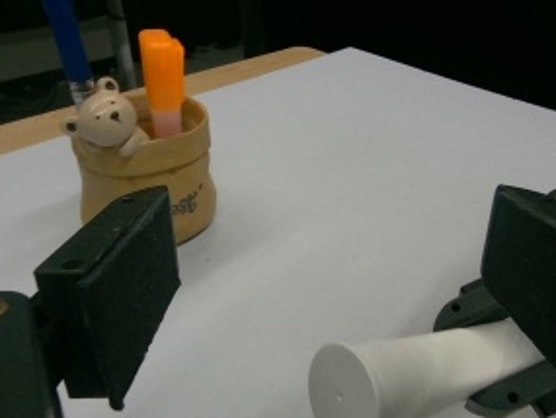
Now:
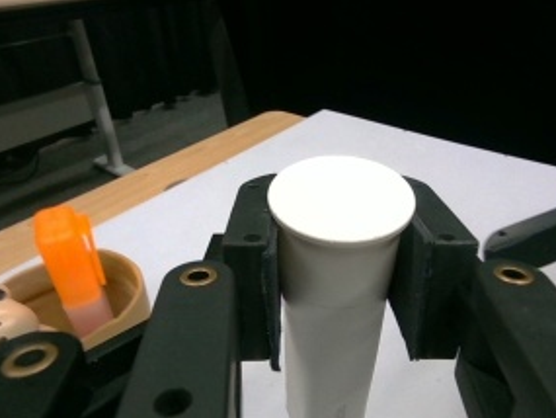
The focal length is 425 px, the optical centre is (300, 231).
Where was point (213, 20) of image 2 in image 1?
out of view
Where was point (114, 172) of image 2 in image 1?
hidden
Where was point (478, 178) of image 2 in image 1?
[487, 114]
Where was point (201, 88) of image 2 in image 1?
[222, 41]
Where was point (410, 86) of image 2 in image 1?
[432, 48]
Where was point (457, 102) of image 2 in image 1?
[475, 67]
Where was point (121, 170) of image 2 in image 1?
hidden
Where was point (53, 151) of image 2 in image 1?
hidden
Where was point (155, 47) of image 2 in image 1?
out of view
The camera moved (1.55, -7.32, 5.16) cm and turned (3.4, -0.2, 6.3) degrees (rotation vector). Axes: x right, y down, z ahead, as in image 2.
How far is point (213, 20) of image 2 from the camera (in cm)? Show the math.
Same point in image 1: out of view, so can't triangulate
Estimated depth: about 135.6 cm
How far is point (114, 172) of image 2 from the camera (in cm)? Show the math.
Same point in image 1: hidden, so can't triangulate
Estimated depth: about 179.4 cm
